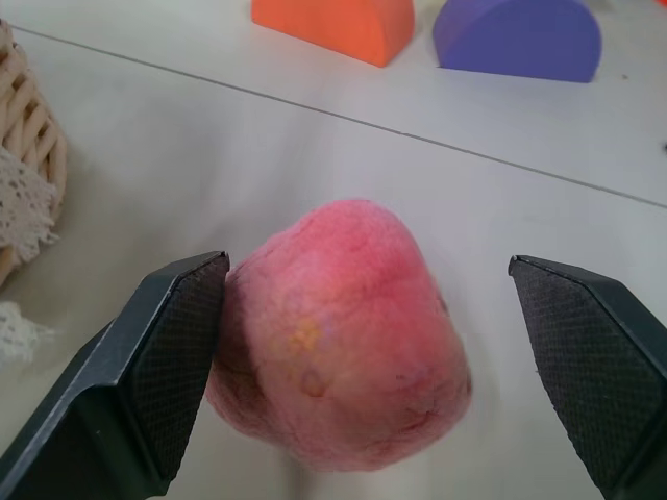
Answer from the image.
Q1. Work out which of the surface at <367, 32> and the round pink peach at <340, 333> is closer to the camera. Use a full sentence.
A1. In the depth comparison of the surface at <367, 32> and the round pink peach at <340, 333>, the closer one is the round pink peach at <340, 333>.

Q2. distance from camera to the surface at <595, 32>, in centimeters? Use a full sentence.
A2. Along the camera's viewing axis, the surface at <595, 32> is 24.2cm out.

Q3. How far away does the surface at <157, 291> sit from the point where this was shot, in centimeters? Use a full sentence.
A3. In this image, the depth of the surface at <157, 291> is roughly 7.0cm.

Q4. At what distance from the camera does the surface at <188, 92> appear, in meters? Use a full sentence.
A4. The depth of the surface at <188, 92> is 0.231m.

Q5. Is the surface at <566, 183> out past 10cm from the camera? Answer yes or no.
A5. Yes.

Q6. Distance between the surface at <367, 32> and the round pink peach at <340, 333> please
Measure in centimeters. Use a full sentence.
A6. From the surface at <367, 32> to the round pink peach at <340, 333> it is 23.0cm.

